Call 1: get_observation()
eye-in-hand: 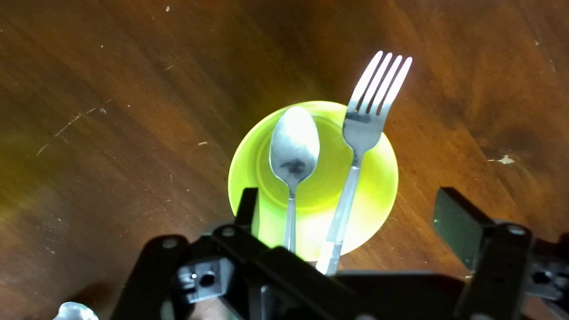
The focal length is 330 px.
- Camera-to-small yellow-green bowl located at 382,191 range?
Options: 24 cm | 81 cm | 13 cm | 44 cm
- 24 cm
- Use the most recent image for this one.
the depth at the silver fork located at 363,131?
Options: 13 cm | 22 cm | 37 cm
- 22 cm
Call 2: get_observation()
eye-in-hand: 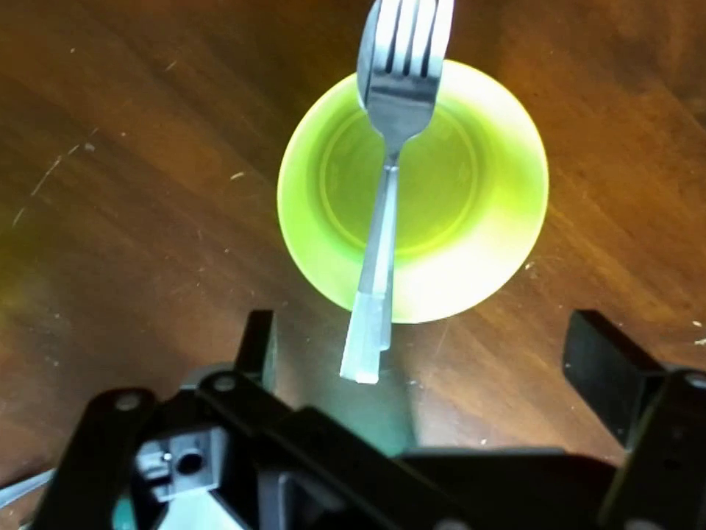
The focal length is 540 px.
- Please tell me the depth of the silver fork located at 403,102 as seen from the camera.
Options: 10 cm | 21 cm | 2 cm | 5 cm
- 21 cm
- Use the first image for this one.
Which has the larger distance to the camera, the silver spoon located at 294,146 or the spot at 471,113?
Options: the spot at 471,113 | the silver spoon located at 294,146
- the spot at 471,113
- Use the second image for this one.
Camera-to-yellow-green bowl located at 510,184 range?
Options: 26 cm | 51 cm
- 26 cm
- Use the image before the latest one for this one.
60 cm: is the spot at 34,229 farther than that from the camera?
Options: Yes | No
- No
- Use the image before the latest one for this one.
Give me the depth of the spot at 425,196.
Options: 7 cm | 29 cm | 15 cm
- 29 cm
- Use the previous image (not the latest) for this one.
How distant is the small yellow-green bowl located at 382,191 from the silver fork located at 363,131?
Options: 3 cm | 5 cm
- 5 cm
